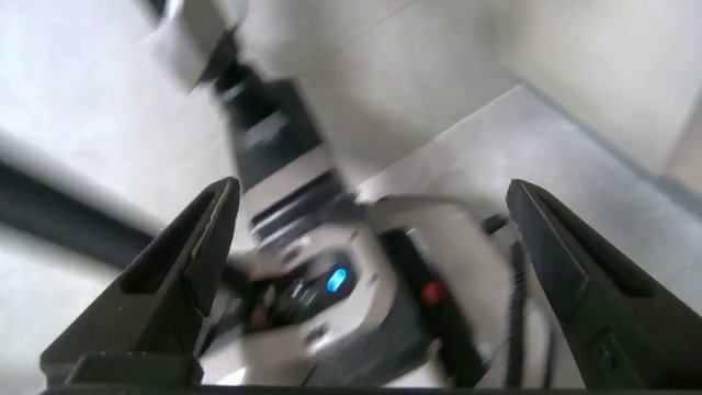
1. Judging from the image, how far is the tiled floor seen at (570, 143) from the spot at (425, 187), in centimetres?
34.4 centimetres
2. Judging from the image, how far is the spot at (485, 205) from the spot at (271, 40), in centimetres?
59.8 centimetres
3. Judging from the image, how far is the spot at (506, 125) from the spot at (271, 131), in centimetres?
61.6 centimetres
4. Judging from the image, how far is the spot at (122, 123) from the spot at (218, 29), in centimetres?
36.7 centimetres
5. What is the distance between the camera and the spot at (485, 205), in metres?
0.840 metres
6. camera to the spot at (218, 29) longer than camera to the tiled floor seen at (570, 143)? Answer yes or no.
No
